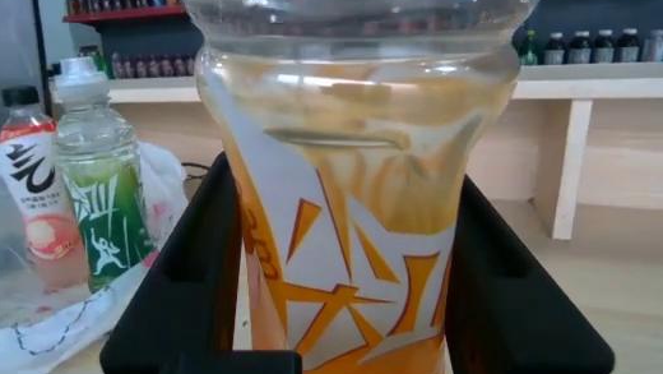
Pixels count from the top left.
Between the spot at (630, 135) and the spot at (35, 258), how far is it? Use cm.
Answer: Roughly 67.7 cm.
distance camera the spot at (661, 81)
Use cm.
Answer: Maybe 41.1 cm.
Determine whether the spot at (630, 135) or the spot at (619, 308) is closer to the camera.
Answer: Pretty sure it's the spot at (619, 308).
